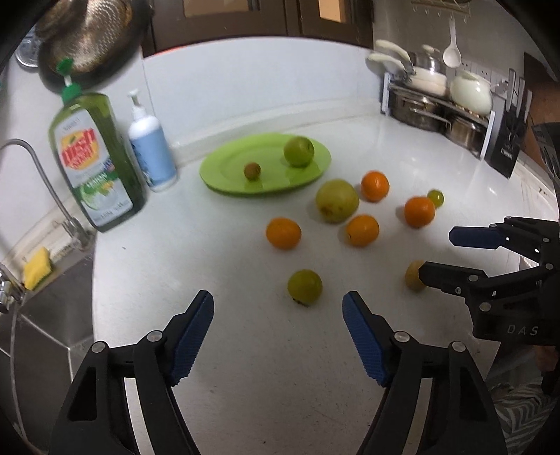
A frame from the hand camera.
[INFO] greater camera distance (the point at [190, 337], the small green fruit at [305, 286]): small green fruit at [305, 286]
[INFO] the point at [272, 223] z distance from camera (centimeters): 22
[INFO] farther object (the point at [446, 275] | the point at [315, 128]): point at [315, 128]
